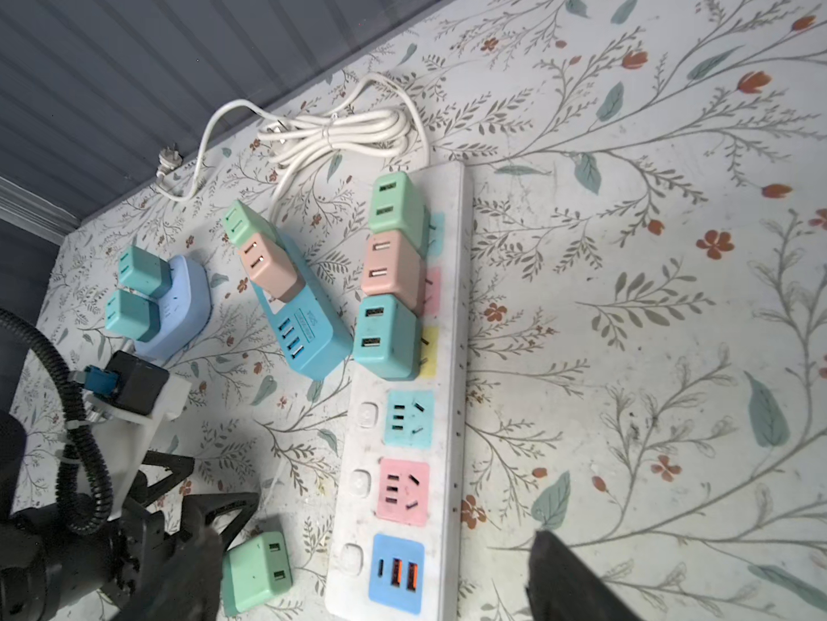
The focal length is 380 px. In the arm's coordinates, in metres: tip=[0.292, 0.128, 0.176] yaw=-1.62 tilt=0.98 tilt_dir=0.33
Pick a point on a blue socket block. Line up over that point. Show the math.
Blue socket block: at (397, 555)
Going straight down, the gripper lands at: (505, 526)
Offset right in the picture ≈ -0.059 m
Offset up in the picture ≈ -0.014 m
Picture right, in the arm's axes = (cos(yaw), sin(yaw)) = (cos(-1.62), sin(-1.62)) = (-0.049, -0.999)
Picture up, in the arm's axes = (-sin(yaw), cos(yaw)) = (0.999, -0.049)
Move = offset right × picture right + offset up × picture up = -0.059 × (-0.049, -0.999) + (-0.014) × (0.999, -0.049) = (-0.011, 0.060) m
Target = tip + move = (0.292, 0.128) + (-0.011, 0.060) = (0.281, 0.188) m
Length of the move = √((-0.011)² + 0.060²) = 0.061 m
Already lined up (within 0.02 m)? 0.061 ≥ 0.02, so no
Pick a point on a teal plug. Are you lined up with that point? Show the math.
Teal plug: at (143, 271)
Going straight down, the gripper lands at: (505, 526)
Offset right in the picture ≈ -0.331 m
Offset up in the picture ≈ 0.228 m
Picture right, in the arm's axes = (cos(yaw), sin(yaw)) = (cos(-1.62), sin(-1.62)) = (-0.049, -0.999)
Picture up, in the arm's axes = (-sin(yaw), cos(yaw)) = (0.999, -0.049)
Move = offset right × picture right + offset up × picture up = -0.331 × (-0.049, -0.999) + 0.228 × (0.999, -0.049) = (0.244, 0.319) m
Target = tip + move = (0.292, 0.128) + (0.244, 0.319) = (0.536, 0.447) m
Length of the move = √(0.244² + 0.319²) = 0.402 m
Lined up (within 0.02 m)? 0.402 ≥ 0.02, so no
